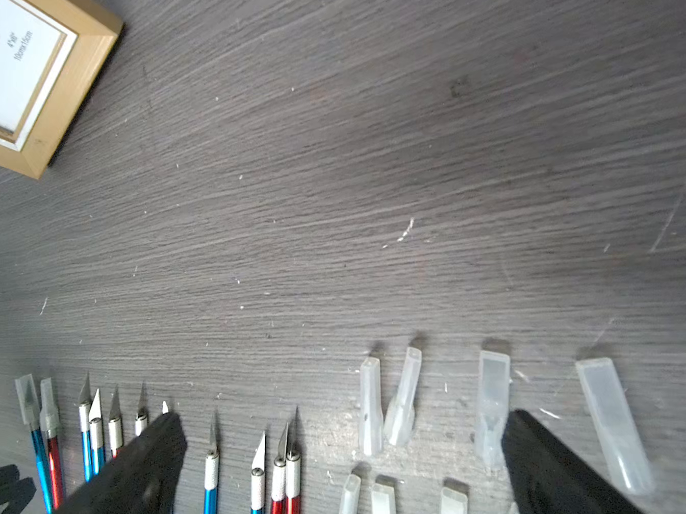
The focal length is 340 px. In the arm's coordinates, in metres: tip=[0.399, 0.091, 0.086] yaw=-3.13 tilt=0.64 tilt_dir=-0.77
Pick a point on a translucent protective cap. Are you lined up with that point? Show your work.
Translucent protective cap: at (627, 462)
Spot straight below the gripper: (425, 344)
Error right in the picture: about 0.076 m
Error up in the picture: about -0.029 m
Picture right, in the arm's axes = (cos(yaw), sin(yaw)) = (cos(-3.13), sin(-3.13)) = (-1.000, -0.012)
Picture up, in the arm's axes = (-sin(yaw), cos(yaw)) = (0.012, -1.000)
Move = error right * picture right + error up * picture up = 0.076 * (-1.000, -0.012) + (-0.029) * (0.012, -1.000) = (-0.076, 0.028) m
New position = tip + move = (0.399, 0.091) + (-0.076, 0.028) = (0.323, 0.119) m
Length of the move = sqrt((-0.076)^2 + 0.028^2) = 0.081 m
Lined up (within 0.02 m)? 0.081 >= 0.02, so no
